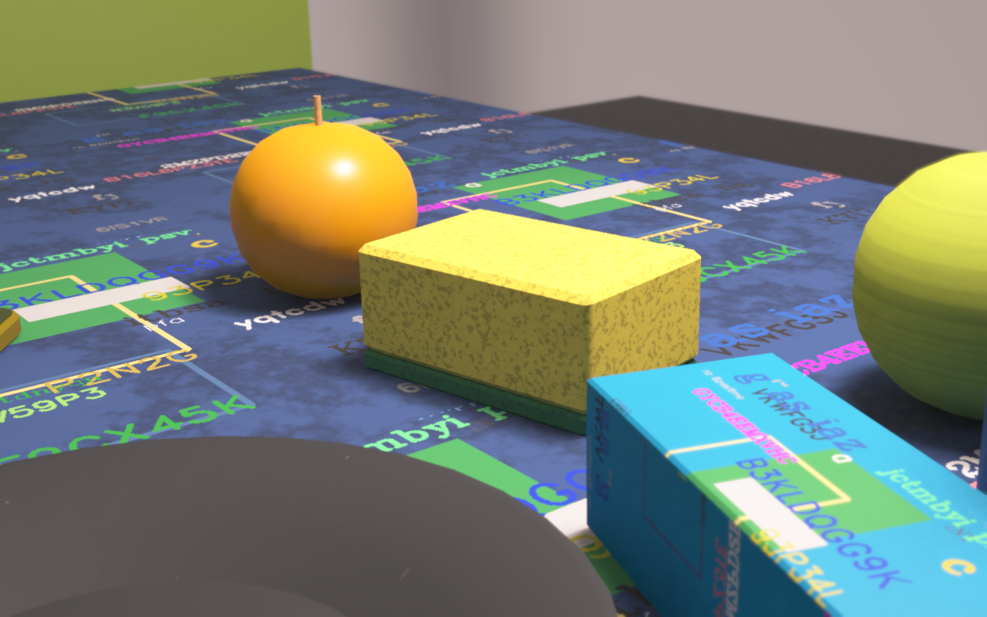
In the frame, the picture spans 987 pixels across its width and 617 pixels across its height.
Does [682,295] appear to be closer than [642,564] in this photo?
No

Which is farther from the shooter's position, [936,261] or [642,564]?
[936,261]

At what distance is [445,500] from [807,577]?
0.092 metres

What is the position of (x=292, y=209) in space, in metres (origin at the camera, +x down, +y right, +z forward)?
(-0.033, -0.067, 0.429)

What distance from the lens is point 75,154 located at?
72.2 centimetres

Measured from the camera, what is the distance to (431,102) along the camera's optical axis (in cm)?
86.4

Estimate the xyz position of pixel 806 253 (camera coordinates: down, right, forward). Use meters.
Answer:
(-0.022, 0.123, 0.505)

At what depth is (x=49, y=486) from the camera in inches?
11.24

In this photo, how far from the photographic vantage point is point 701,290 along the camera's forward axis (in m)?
0.463

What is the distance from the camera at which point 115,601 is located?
0.263 meters

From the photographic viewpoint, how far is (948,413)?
13.95 inches

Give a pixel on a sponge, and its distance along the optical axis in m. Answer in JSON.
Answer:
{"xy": [525, 311], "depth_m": 0.346}

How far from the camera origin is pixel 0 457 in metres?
0.341

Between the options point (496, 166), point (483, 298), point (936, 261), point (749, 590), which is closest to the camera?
point (749, 590)

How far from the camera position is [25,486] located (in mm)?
285

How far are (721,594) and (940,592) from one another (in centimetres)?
4.4

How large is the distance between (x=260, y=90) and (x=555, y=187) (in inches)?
14.94

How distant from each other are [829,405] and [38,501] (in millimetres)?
172
